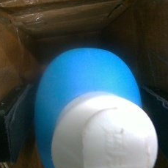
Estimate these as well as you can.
For this image, determine the depth of the point at [117, 35]. In centimeters, please. Answer in JSON.
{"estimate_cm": 15.7}
What's the z-distance of the point at [105, 26] from the camera? In centimeters, please. Answer in JSON.
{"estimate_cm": 19.4}
does the camera sit more than 4.9 cm from the point at [65, 6]
Answer in JSON.
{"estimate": true}
Looking at this photo, is the point at [155, 70] or the point at [5, 149] farther from where the picture was taken? Answer in JSON.
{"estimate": "point at [155, 70]"}
What's the camera's distance to the point at [152, 98]? In centimeters, please. Answer in JSON.
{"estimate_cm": 8.1}
